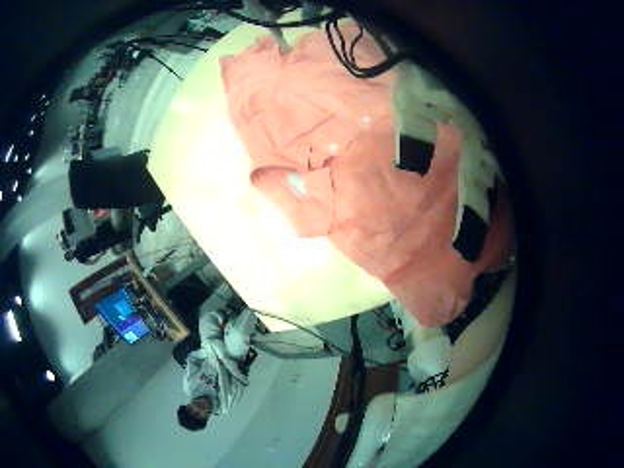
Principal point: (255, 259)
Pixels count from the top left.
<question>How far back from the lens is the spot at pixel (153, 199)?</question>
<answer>72.8 cm</answer>
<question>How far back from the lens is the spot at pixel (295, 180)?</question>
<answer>22.1 cm</answer>
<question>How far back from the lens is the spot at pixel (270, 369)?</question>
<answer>170.9 cm</answer>
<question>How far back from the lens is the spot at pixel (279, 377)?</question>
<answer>151.8 cm</answer>
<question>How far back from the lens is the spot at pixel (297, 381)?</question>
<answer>132.8 cm</answer>
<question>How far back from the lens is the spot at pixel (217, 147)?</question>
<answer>27.0 cm</answer>
